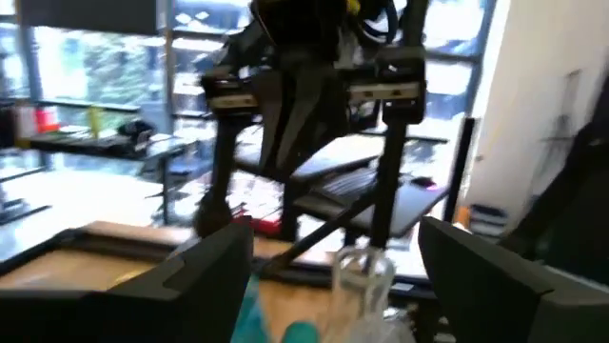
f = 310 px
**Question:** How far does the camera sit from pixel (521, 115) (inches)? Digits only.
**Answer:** 99.9

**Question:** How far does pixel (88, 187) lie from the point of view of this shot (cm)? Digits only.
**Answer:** 309.8

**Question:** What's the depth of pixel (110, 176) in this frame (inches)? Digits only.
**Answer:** 127.8

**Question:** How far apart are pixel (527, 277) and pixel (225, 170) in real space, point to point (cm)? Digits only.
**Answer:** 59.2

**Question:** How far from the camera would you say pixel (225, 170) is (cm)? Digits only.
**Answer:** 61.7

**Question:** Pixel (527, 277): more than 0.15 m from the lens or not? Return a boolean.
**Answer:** False

